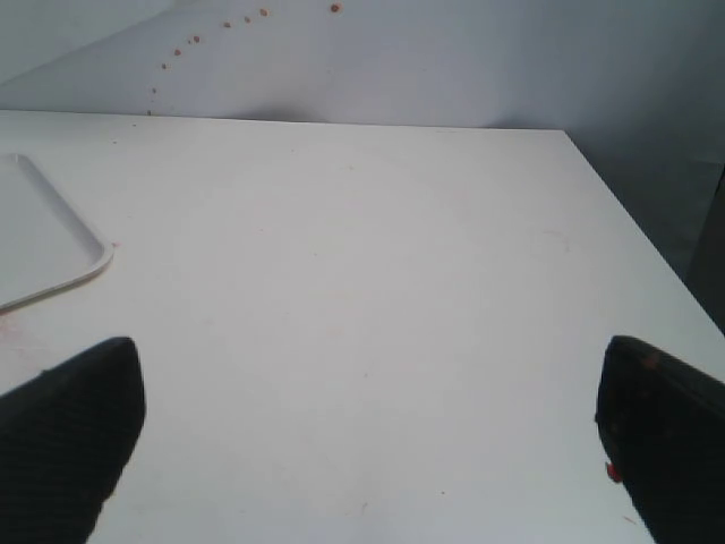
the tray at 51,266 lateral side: left
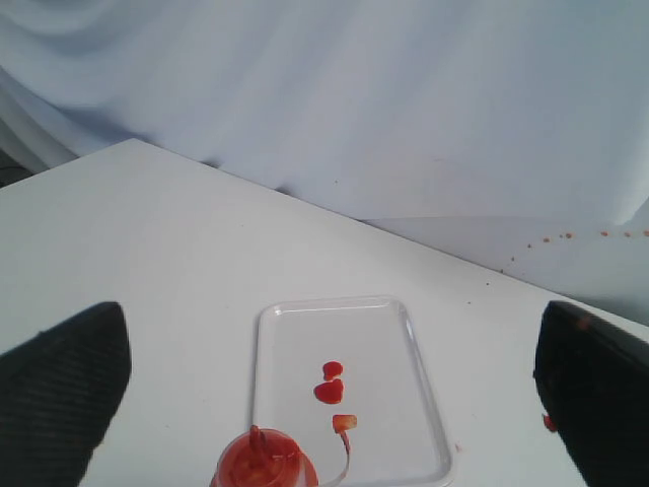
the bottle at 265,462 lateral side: left
